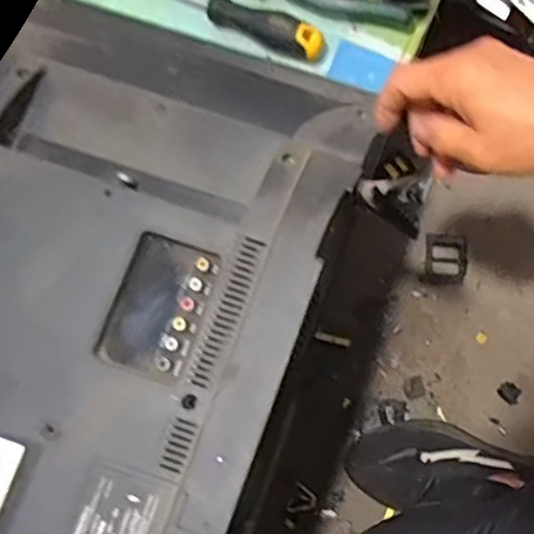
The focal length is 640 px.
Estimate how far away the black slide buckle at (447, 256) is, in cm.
79.5
